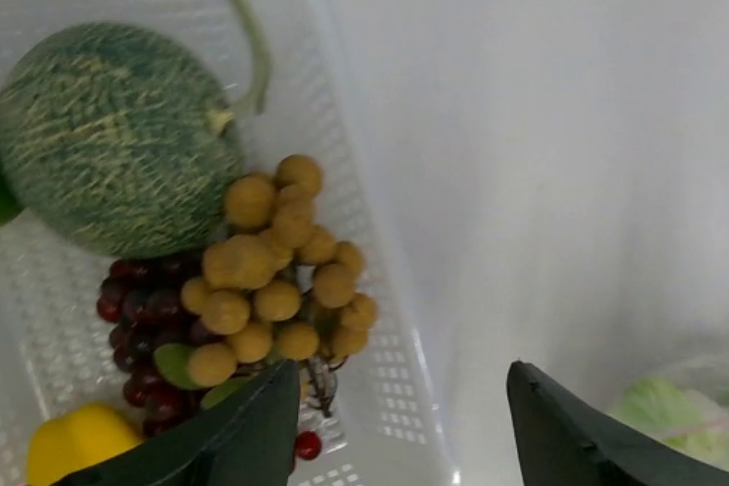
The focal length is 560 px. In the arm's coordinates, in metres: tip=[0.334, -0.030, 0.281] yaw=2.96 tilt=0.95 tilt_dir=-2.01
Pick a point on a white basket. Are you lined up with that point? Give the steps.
White basket: at (30, 349)
Going straight down, the gripper lands at: (304, 348)
Error right in the image ~ -0.157 m
Error up in the image ~ -0.003 m
Image right, in the arm's axes = (cos(yaw), sin(yaw)) = (cos(2.96), sin(2.96)) = (-0.984, 0.181)
Image up, in the arm's axes = (-sin(yaw), cos(yaw)) = (-0.181, -0.984)
Move = error right * image right + error up * image up = -0.157 * (-0.984, 0.181) + (-0.003) * (-0.181, -0.984) = (0.155, -0.025) m
Target = tip + move = (0.334, -0.030) + (0.155, -0.025) = (0.489, -0.055) m
Length of the move = sqrt(0.155**2 + (-0.025)**2) = 0.157 m
Lined up (within 0.02 m)? 0.157 >= 0.02, so no
